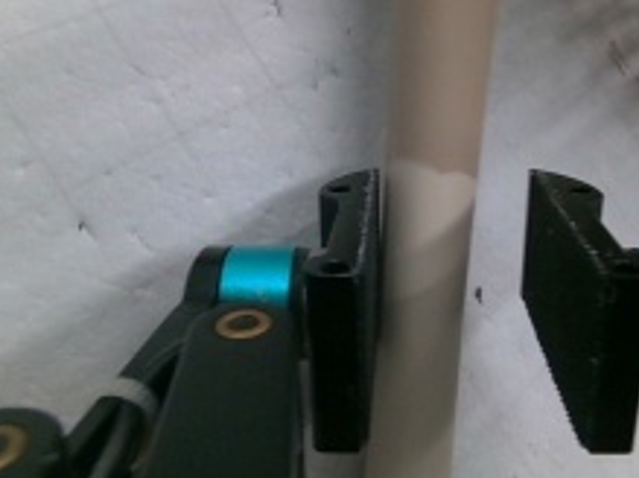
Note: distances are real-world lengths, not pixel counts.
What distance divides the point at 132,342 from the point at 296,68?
0.054 m

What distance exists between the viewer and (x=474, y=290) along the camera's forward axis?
11.7cm

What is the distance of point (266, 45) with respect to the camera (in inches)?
4.42

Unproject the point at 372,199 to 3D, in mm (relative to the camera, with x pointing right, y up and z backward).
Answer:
(8, 6, -88)

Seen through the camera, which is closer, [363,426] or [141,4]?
[363,426]

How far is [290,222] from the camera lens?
0.106 m

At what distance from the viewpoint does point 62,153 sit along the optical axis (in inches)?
3.73

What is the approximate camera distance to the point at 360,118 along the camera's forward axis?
116 mm

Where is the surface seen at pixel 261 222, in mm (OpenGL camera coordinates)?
(-9, 3, -104)

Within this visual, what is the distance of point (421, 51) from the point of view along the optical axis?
9.0 cm

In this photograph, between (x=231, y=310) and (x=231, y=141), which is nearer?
(x=231, y=310)

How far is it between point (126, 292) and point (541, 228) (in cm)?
6.1

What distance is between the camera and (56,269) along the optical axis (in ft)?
0.298

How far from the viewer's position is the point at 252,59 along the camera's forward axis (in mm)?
110

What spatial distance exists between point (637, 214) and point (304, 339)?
0.330 feet

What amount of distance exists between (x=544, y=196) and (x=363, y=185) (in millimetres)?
27

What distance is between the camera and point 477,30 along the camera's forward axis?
0.298 ft

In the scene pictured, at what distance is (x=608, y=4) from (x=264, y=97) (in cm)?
10.5

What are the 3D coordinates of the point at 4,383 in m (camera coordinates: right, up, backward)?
(-0.039, -0.018, -0.085)

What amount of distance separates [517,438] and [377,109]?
66 mm

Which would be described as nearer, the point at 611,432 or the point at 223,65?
the point at 611,432

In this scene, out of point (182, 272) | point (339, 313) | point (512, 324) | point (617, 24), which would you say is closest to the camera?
point (339, 313)

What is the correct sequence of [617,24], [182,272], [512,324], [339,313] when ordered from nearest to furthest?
[339,313]
[182,272]
[512,324]
[617,24]
